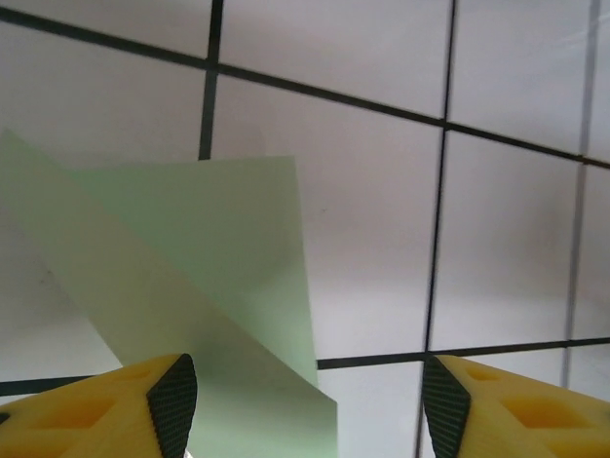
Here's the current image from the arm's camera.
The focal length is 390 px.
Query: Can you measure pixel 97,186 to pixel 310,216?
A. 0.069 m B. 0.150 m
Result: A. 0.069 m
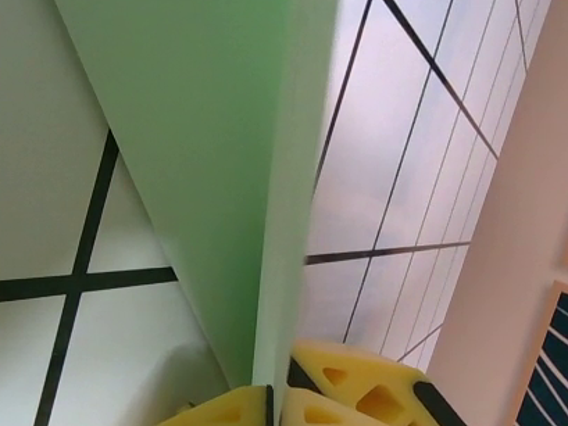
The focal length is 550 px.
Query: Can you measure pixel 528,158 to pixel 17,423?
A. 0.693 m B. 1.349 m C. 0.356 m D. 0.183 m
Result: A. 0.693 m
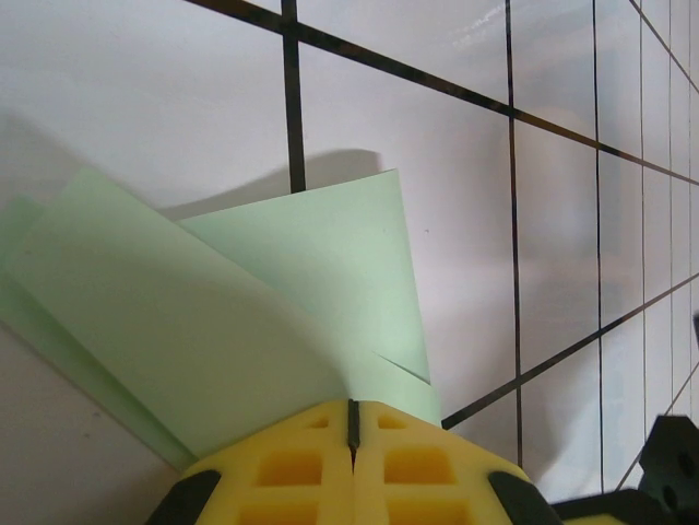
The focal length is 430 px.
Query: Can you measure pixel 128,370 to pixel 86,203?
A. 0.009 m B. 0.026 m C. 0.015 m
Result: B. 0.026 m
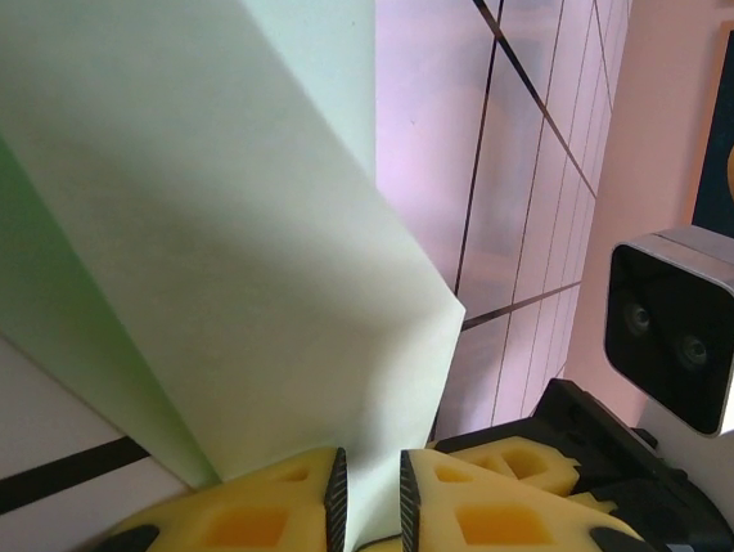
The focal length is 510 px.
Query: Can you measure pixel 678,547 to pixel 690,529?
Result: 0.008 m
